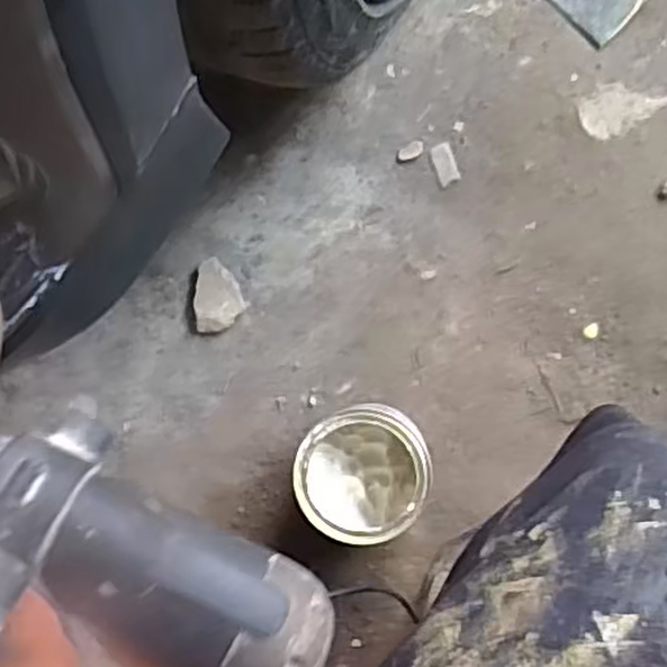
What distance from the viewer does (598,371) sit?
0.75 m

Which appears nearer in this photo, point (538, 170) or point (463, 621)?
point (463, 621)

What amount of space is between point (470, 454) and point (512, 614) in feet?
0.91

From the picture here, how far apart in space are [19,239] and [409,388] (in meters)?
0.46

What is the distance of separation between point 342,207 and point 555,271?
208 millimetres

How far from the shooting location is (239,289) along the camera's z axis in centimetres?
76.1

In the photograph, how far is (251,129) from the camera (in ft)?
2.53

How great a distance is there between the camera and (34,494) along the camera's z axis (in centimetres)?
29.6

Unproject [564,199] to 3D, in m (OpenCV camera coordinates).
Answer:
(0.211, -0.120, 0.762)

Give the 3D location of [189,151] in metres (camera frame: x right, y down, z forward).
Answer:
(-0.086, -0.106, 0.475)

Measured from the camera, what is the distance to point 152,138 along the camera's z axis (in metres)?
0.43

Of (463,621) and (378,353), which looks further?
(378,353)

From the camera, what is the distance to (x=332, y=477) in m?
0.68

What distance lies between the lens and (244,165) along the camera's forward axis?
77.4 cm

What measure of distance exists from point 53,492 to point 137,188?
20.8 cm

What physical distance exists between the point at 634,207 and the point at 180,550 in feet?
1.95

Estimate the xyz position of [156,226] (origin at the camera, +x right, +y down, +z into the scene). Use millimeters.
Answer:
(-110, -65, 494)

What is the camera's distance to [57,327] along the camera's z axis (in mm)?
467

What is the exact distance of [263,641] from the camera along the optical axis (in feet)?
1.01

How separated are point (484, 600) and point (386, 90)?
49.2 cm
